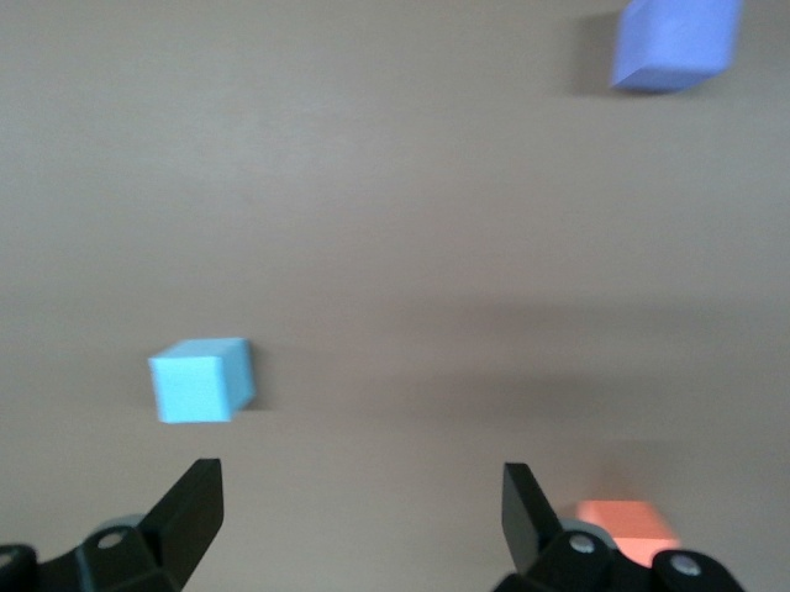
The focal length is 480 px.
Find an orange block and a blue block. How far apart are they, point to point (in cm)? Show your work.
Orange block: pixel (627, 528), depth ≈ 43.4 cm
Blue block: pixel (203, 380), depth ≈ 40.1 cm
Offset across the image ≈ 40.1 cm
Depth offset = 43.4 - 40.1 = 3.3 cm
Distance = sqrt(offset across the image^2 + depth offset^2) = sqrt(40.1^2 + 3.3^2) = 40.2 cm
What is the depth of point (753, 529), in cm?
47.4
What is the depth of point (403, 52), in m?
0.405
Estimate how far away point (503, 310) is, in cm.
44.4
